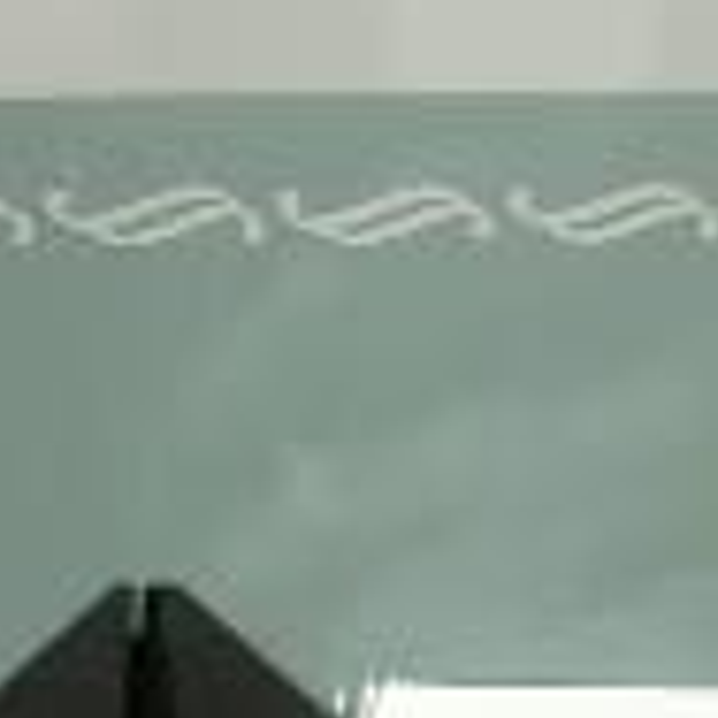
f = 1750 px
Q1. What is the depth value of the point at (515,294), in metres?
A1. roughly 0.30m

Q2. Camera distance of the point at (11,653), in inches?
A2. roughly 12in

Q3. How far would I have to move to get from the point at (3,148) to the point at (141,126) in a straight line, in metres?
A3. roughly 0.02m

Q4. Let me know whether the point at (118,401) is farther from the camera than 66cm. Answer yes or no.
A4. no

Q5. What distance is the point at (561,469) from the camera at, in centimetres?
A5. roughly 32cm

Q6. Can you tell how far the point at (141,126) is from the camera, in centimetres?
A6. roughly 28cm

